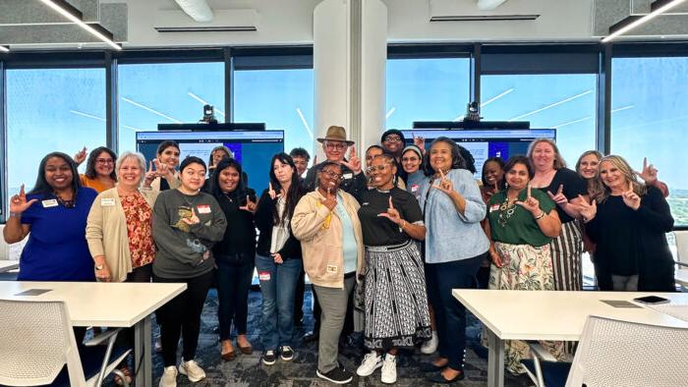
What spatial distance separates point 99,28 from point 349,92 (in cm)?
230

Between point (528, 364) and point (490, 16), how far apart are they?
3.94m

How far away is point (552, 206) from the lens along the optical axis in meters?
2.22

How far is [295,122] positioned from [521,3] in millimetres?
3141

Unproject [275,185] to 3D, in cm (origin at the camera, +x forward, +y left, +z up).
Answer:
(256, 50, 6)

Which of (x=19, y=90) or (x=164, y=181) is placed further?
(x=19, y=90)

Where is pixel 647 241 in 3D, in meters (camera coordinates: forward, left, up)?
(2.20, -1.92, -0.30)

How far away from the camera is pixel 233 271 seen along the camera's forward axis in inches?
103

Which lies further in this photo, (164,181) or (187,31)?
(187,31)

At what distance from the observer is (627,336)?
1.23 metres

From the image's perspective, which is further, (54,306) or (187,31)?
(187,31)

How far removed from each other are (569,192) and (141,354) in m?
2.85

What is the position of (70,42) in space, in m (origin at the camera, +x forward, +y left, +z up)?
(3.28, 2.58, 1.42)

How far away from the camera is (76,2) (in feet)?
8.96

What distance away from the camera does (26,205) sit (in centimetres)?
206

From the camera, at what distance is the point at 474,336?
3.23 m

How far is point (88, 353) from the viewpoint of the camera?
1.74 meters

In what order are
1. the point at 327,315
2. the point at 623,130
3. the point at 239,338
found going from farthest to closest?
the point at 623,130 > the point at 239,338 > the point at 327,315

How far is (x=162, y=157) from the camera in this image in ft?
9.98

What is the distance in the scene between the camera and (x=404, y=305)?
2.21 m

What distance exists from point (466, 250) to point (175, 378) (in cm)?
205

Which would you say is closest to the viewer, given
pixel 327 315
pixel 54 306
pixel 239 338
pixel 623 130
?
pixel 54 306

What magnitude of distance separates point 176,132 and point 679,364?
4486 millimetres
